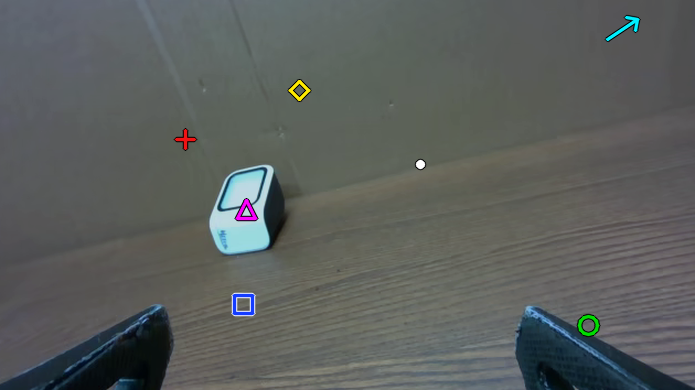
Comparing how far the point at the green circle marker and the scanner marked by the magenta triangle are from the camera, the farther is the scanner marked by the magenta triangle.
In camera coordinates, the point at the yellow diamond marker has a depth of 58.7cm.
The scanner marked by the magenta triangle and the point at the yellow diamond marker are 21.8cm apart.
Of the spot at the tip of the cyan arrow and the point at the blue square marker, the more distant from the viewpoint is the spot at the tip of the cyan arrow.
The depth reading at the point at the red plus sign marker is 63.9cm.
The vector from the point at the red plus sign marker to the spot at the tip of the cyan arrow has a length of 72.8cm.
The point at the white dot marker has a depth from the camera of 62.3cm.
